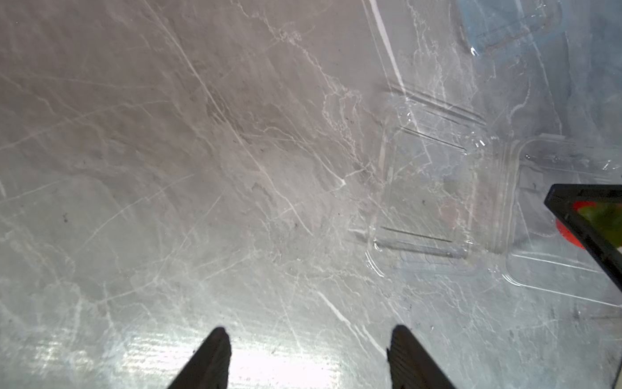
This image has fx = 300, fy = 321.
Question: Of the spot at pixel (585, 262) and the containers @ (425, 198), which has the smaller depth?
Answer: The containers @ (425, 198).

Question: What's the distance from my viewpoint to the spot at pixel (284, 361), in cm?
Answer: 19.0 centimeters.

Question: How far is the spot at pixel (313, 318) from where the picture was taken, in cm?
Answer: 19.4 centimeters.

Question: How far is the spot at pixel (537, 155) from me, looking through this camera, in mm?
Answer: 248 millimeters.

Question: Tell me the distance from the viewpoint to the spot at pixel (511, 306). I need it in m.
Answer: 0.251 meters.

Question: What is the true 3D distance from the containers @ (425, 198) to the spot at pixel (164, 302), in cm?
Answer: 17.7 centimeters.

